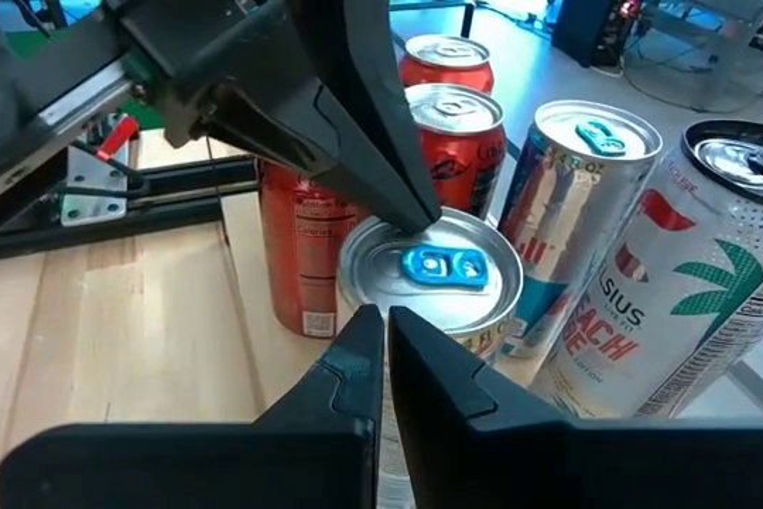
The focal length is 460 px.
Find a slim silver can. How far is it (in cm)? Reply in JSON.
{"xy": [594, 146], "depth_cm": 18.5}
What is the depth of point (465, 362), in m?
0.076
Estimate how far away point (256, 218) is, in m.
0.351
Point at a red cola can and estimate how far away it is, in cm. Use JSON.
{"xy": [458, 115], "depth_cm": 22.4}
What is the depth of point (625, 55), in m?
2.889
